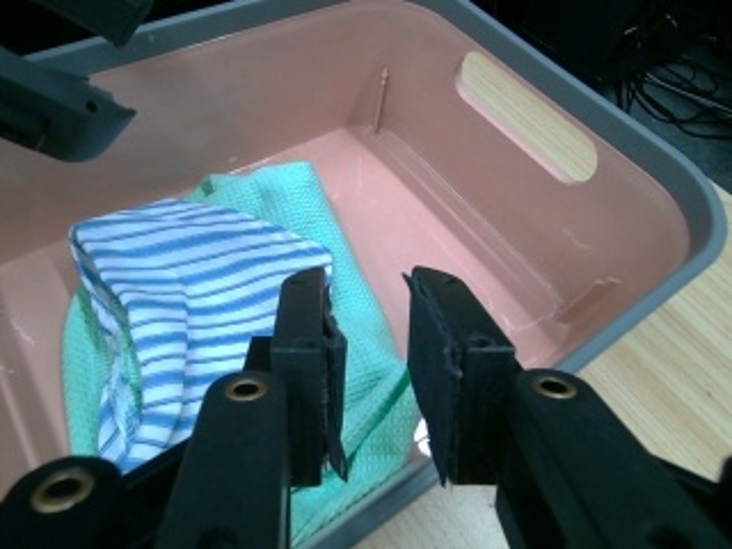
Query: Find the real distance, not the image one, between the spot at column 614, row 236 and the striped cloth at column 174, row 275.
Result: roughly 18.3 centimeters
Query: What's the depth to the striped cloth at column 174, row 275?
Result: 20.1 centimeters, roughly.
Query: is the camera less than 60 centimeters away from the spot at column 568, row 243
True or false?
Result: True
